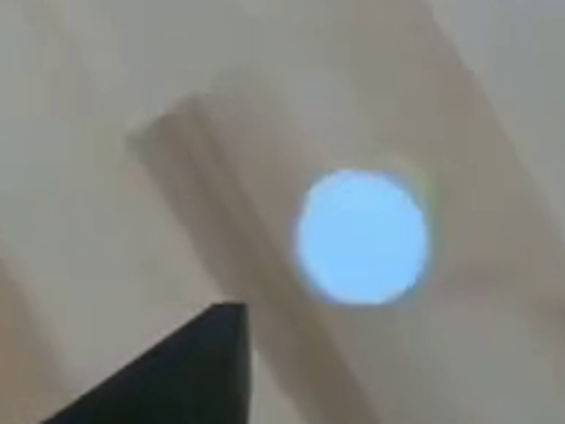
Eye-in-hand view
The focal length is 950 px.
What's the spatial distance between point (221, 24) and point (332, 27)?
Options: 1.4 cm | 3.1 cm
3.1 cm
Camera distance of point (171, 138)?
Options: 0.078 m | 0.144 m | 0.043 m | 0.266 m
0.266 m
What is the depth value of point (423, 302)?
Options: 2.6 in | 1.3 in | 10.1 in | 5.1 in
10.1 in
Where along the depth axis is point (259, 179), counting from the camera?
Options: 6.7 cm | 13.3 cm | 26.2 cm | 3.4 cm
26.2 cm
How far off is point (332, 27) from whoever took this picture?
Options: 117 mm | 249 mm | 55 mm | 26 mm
249 mm
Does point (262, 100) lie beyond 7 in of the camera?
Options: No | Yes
Yes
